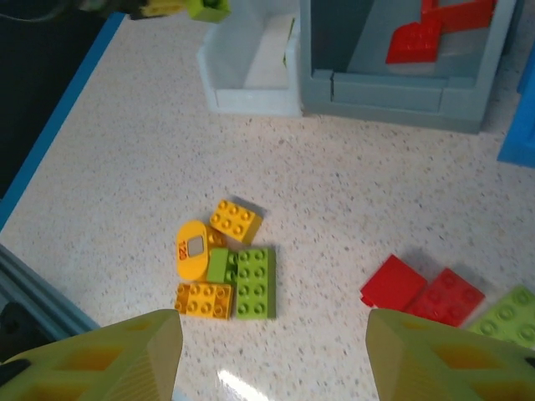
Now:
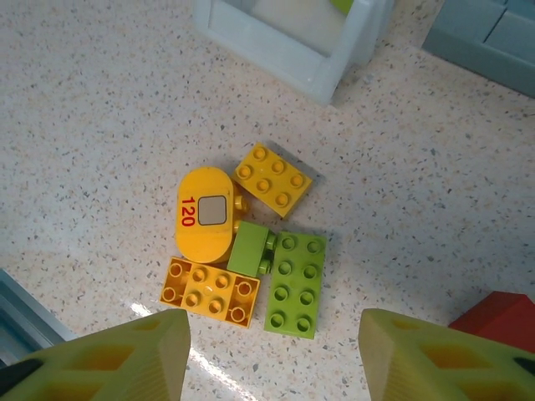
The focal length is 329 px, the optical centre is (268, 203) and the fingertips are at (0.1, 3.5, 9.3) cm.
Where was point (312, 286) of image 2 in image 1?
[261, 282]
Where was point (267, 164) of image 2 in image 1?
[227, 211]
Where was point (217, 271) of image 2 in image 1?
[205, 286]
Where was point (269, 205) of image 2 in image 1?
[231, 236]
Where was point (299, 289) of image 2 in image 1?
[253, 286]
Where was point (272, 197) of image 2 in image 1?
[231, 230]
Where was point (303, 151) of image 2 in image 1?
[255, 197]
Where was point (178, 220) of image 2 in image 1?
[178, 257]
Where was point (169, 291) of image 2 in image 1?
[177, 304]
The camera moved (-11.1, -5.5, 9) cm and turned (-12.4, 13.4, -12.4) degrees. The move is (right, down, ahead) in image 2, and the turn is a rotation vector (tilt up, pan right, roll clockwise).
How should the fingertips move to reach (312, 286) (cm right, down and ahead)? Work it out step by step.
Match in image 1: (261, 282)
Lens distortion: small
With the camera's turn undone = (261, 282) rotated by (12.4, -13.4, 12.4) degrees = (174, 199)
Parallax in x = 174 − 312 = -138 px
Pixels from centre = 174 − 268 = -94 px
Depth = (focal length × move right − pixels from centre × move ahead) ÷ parallax = (329 × (-11.1) − (-94) × 9) ÷ (-138) = (-3651.9 − (-846)) ÷ (-138) = -2805.9 ÷ (-138) = 20.3 cm
Right of the camera = (x − centre x) × depth ÷ focal length = (312 − 268) × 20.3 ÷ 329 = 2.7 cm
Down from the camera = (y − centre y) × depth ÷ focal length = (286 − 203) × 20.3 ÷ 329 = 5.1 cm
Offset = (right, down, depth) − fingertips = (2.7, 5.1, 20.3) − (0.1, 3.5, 9.3) = (2.6, 1.6, 11.0) cm
Between the fingers? no
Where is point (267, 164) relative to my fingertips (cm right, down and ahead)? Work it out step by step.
Match in image 1: (227, 211)
Lens distortion: small
With the camera's turn undone = (227, 211) rotated by (12.4, -13.4, 12.4) degrees = (151, 119)
Parallax in x = 151 − 267 = -116 px
Pixels from centre = 151 − 268 = -117 px
Depth = (focal length × move right − pixels from centre × move ahead) ÷ parallax = (329 × (-11.1) − (-117) × 9) ÷ (-116) = (-3651.9 − (-1053)) ÷ (-116) = -2598.9 ÷ (-116) = 22.4 cm
Right of the camera = (x − centre x) × depth ÷ focal length = (267 − 268) × 22.4 ÷ 329 = -0.1 cm
Down from the camera = (y − centre y) × depth ÷ focal length = (164 − 203) × 22.4 ÷ 329 = -2.7 cm
Offset = (right, down, depth) − fingertips = (-0.1, -2.7, 22.4) − (0.1, 3.5, 9.3) = (-0.2, -6.2, 13.1) cm
Between the fingers? no
